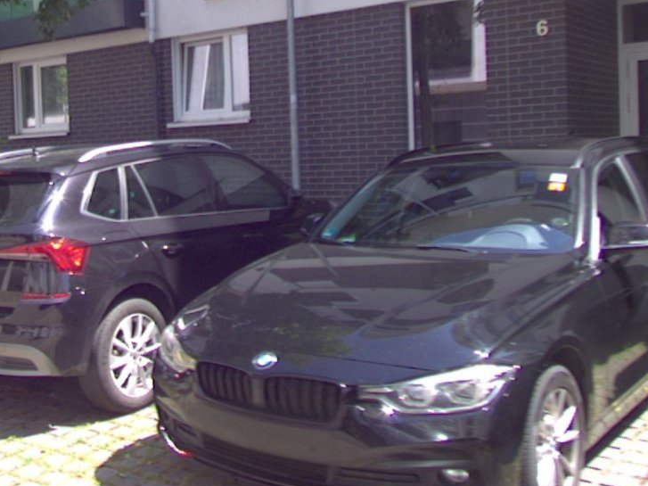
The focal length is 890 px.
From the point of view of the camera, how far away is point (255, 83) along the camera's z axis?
1191 cm

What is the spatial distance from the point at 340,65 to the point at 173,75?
2811mm

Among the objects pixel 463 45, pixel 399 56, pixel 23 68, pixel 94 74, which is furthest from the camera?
pixel 463 45

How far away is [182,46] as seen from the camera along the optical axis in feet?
41.8

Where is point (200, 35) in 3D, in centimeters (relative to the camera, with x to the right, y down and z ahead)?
(-175, -285, 1231)

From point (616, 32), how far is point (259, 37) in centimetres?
442

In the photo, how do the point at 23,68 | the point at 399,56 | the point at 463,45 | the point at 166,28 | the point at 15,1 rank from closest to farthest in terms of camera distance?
1. the point at 15,1
2. the point at 399,56
3. the point at 166,28
4. the point at 23,68
5. the point at 463,45

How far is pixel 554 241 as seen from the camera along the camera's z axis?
6.37m

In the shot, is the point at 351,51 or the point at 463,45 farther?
the point at 463,45

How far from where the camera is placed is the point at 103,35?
13.0m

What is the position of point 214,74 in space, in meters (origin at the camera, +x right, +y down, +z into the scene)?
(-1.59, -2.38, 12.74)

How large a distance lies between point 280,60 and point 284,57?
77mm

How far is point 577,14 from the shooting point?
10275 mm

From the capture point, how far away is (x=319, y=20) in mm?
11346

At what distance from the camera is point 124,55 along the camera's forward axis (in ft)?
42.9

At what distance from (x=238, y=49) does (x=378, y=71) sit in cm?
241

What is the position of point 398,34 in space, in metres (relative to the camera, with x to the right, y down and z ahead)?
(0.87, -2.43, 10.86)

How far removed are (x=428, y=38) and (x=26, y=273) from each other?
769cm

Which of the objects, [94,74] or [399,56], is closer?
[399,56]

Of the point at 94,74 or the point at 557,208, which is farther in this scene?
the point at 94,74

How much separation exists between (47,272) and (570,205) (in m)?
3.06

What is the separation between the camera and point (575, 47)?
1022 centimetres

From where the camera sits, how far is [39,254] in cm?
464
